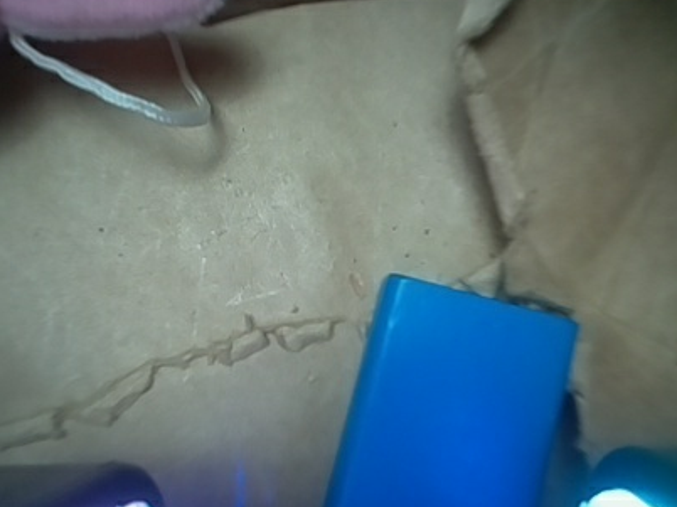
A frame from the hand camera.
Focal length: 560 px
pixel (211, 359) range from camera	8.8 cm.
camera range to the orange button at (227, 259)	No orange button visible.
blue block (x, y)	(437, 484)
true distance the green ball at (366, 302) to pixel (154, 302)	Not in view.
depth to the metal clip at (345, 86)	No metal clip in this image.
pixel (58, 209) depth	9.0 cm.
